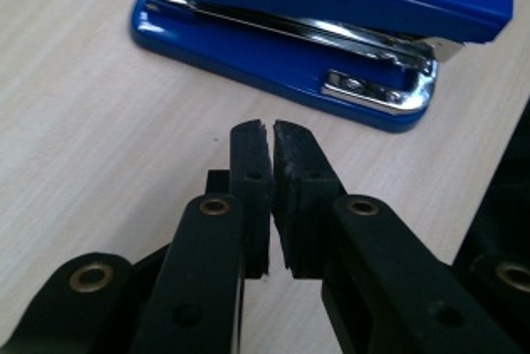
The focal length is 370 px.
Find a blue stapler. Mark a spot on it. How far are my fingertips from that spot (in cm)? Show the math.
Where the fingertips would meet: at (275, 159), depth ≈ 11.2 cm
Blue stapler: at (337, 17), depth ≈ 12.7 cm
Forward = object depth − fingertip depth = 12.7 − 11.2 = 1.5 cm
Right of the fingertips ≈ 2.3 cm
Down from the fingertips ≈ -4.9 cm
Total distance = √(forward² + right² + down²) = √(1.5² + 2.3² + (-4.9)²) = 5.6 cm
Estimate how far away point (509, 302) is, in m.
0.053
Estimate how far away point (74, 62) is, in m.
0.152
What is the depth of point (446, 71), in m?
0.175
